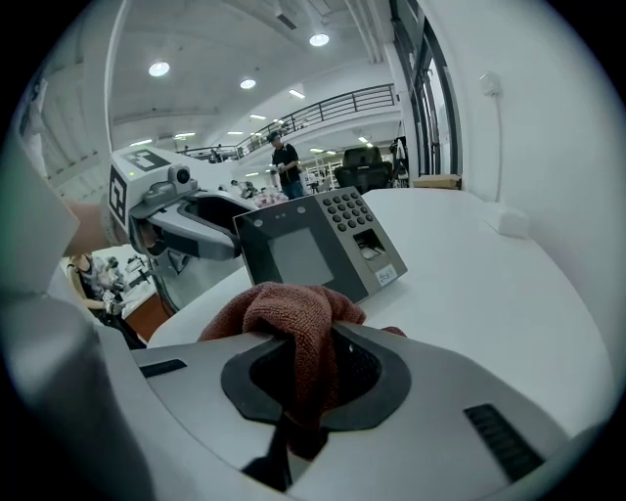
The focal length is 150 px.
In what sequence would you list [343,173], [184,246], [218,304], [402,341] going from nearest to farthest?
1. [402,341]
2. [184,246]
3. [218,304]
4. [343,173]

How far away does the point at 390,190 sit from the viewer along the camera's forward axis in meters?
0.796

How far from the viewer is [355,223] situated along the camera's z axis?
155 mm

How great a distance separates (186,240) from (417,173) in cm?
412.7

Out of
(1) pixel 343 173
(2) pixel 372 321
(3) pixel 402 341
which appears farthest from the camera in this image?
(1) pixel 343 173

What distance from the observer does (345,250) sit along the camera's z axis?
14.2 cm

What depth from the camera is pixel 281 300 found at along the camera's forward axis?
0.282 ft

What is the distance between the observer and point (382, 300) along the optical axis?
15.4cm

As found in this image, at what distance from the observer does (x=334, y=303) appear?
0.348 feet

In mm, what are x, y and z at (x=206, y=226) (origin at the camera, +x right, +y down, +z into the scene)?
(-97, -20, 108)

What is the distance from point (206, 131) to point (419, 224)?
694.9 centimetres

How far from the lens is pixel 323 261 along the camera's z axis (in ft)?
0.438

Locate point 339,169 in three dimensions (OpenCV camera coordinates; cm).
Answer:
(18.6, -72.2, 123.2)

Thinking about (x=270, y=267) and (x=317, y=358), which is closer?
(x=317, y=358)

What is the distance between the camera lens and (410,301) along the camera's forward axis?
14.2 cm

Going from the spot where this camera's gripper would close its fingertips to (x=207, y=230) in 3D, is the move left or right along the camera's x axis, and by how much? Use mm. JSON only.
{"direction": "left", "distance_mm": 86}

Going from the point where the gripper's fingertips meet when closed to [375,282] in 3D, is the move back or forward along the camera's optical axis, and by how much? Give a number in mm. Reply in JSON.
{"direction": "forward", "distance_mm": 29}

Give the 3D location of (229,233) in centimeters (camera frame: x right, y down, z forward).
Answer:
(-7.7, -1.4, 11.5)

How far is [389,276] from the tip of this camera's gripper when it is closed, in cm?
9.0

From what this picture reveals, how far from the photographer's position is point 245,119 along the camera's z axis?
149.87 inches

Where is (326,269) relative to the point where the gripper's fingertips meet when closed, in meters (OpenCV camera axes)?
(0.013, -0.035, 0.025)

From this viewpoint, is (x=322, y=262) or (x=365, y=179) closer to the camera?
(x=322, y=262)

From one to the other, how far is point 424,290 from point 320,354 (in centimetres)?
14.2

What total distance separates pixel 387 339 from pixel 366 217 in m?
0.126

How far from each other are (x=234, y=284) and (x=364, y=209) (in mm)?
236

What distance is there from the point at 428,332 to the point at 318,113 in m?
5.361
